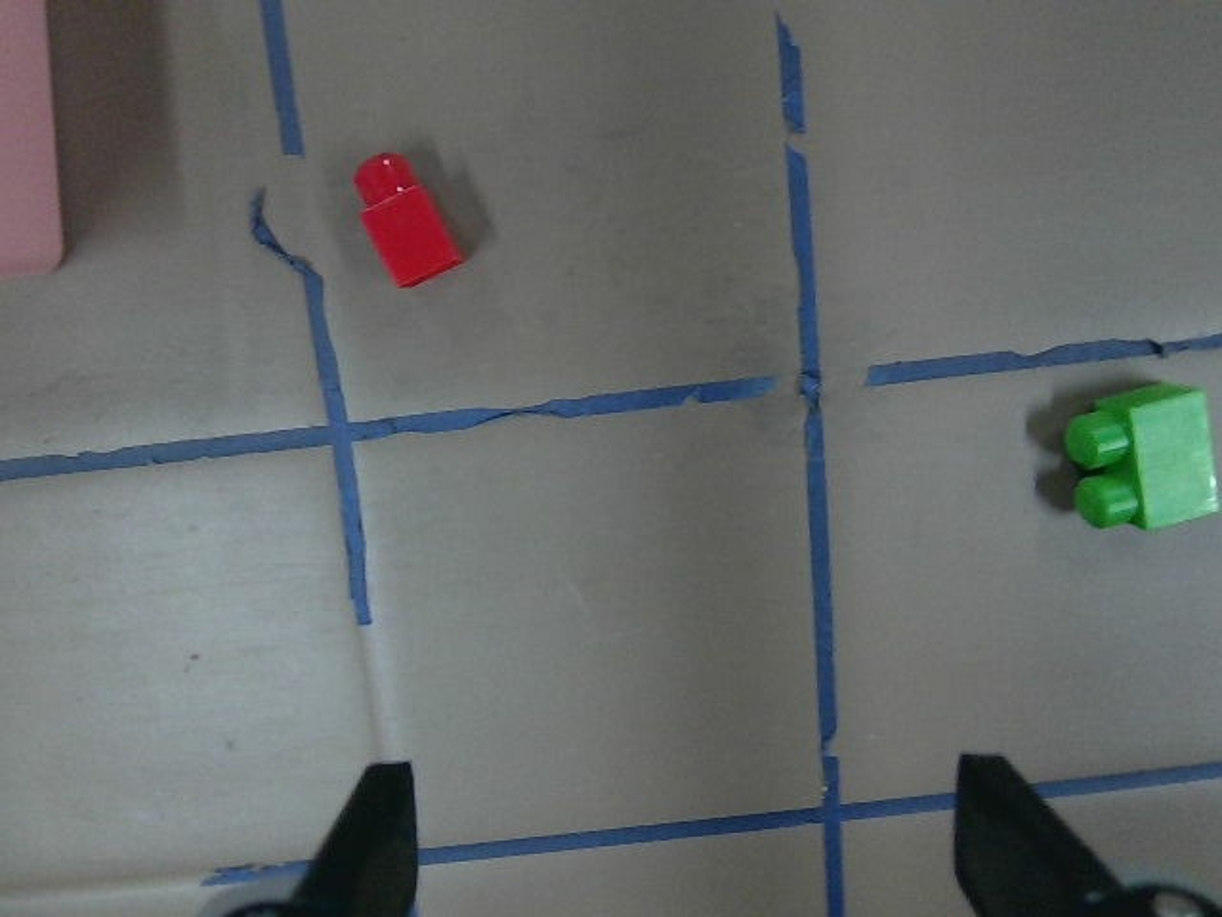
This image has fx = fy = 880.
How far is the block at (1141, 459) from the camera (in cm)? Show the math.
Real span ≈ 6.7 cm
Opposite edges: (1132, 391), (1150, 527)
Span in the image = sqrt((1150 - 1132)^2 + (527 - 391)^2) = 137 px
Depth = focal length * real span / span in the image = 880 * 6.7 / 137 = 43.0 cm
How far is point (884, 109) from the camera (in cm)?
42.2
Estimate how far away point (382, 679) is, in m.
0.470
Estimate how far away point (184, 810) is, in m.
0.482
